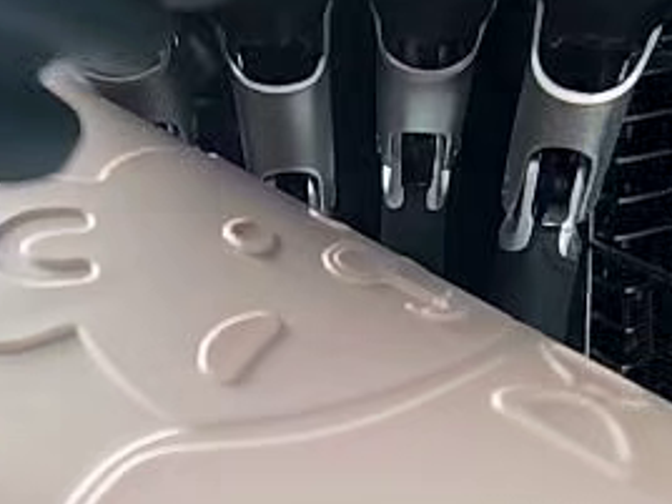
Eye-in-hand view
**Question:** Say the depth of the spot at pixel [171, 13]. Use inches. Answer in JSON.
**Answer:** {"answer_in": 2.7}

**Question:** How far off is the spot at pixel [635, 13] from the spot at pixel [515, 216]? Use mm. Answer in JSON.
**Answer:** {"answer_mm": 33}

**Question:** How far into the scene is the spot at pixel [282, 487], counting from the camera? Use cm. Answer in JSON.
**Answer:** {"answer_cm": 7.5}

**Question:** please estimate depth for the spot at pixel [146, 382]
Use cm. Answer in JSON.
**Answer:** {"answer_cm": 8.1}

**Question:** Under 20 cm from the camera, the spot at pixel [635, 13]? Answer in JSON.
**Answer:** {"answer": true}

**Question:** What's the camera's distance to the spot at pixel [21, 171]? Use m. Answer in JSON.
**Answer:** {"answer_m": 0.064}

